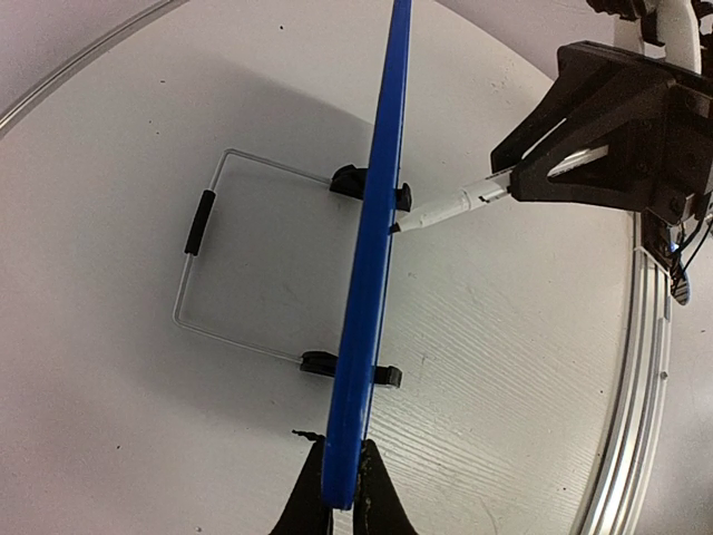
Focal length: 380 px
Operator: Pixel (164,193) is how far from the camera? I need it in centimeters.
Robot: 29.0
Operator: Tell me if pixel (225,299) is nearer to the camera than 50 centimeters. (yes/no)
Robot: yes
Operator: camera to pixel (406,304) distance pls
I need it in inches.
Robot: 12.3
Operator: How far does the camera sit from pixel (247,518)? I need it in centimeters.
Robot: 21.5
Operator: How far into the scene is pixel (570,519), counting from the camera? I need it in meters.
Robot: 0.269
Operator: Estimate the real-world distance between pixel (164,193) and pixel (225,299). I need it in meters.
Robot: 0.107
